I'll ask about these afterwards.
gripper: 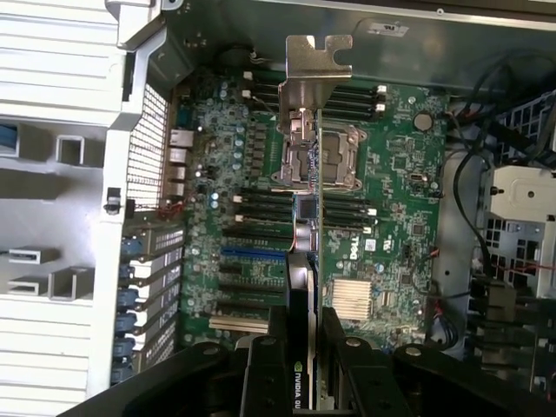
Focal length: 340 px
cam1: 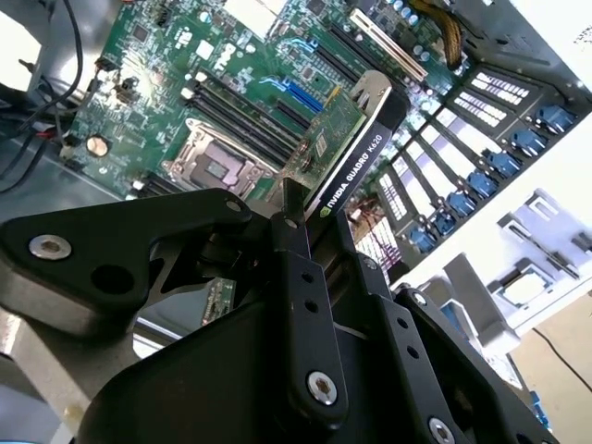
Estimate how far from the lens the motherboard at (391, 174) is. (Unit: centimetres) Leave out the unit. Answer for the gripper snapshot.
38.9
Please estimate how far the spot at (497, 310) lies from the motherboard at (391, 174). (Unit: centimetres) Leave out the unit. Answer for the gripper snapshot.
17.1
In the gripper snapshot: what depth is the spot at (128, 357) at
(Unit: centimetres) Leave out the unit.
27.9
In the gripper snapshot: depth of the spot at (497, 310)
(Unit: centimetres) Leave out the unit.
31.6
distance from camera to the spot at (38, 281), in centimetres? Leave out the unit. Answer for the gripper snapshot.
38.6
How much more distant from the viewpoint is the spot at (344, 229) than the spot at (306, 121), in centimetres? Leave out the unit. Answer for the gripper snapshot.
23.2
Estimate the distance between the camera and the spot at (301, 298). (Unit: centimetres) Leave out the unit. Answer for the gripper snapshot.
14.4
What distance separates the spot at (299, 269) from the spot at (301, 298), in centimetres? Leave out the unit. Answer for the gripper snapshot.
1.3
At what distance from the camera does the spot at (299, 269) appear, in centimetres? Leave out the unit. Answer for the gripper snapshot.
15.0
